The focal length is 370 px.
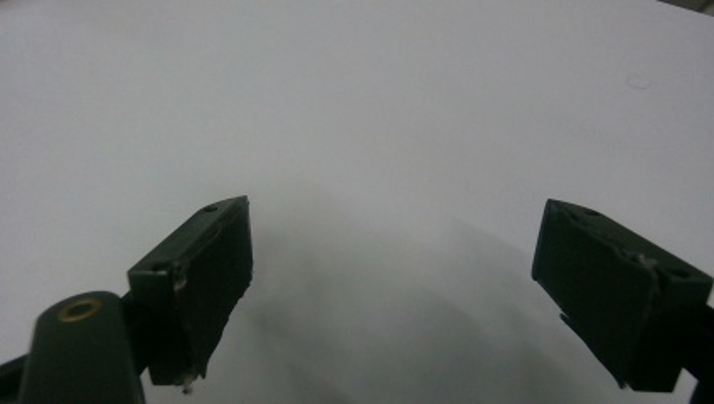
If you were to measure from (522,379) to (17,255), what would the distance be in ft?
0.57

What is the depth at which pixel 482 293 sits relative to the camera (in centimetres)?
13.7

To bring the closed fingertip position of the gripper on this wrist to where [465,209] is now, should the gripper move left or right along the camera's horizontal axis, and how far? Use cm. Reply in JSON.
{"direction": "right", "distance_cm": 3.9}

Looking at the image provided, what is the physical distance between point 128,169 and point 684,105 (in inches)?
12.33

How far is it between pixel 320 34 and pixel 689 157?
0.22 meters

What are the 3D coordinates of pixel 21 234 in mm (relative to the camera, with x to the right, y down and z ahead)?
(-117, 11, 127)

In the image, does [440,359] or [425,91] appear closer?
[440,359]

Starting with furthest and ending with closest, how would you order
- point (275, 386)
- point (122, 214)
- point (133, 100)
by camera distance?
1. point (133, 100)
2. point (122, 214)
3. point (275, 386)

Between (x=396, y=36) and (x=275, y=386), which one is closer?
(x=275, y=386)

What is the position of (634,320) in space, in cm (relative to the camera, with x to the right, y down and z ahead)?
(5.2, 2.2, 6.8)

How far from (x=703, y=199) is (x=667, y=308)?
0.550 feet

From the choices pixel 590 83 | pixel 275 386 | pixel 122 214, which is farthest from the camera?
pixel 590 83

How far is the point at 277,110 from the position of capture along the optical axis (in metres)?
0.18

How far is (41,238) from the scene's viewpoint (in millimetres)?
127

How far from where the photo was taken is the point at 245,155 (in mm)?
159

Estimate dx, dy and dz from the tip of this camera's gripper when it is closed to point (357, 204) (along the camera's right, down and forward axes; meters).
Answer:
(-0.008, -0.008, 0.040)

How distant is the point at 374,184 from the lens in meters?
0.16

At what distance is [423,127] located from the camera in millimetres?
185

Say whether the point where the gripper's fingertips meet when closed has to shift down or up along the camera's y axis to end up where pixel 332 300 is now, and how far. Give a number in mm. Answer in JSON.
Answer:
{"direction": "down", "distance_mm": 26}

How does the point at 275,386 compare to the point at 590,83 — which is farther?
the point at 590,83

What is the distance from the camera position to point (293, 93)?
7.34 inches

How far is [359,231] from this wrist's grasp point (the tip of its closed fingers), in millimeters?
34

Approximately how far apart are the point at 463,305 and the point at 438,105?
11.0cm

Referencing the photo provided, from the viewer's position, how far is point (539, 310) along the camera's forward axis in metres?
0.14

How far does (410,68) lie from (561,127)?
0.296 feet

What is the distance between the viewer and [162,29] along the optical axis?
0.20 m

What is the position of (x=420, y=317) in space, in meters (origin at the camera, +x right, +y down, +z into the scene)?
(0.023, 0.040, 0.129)
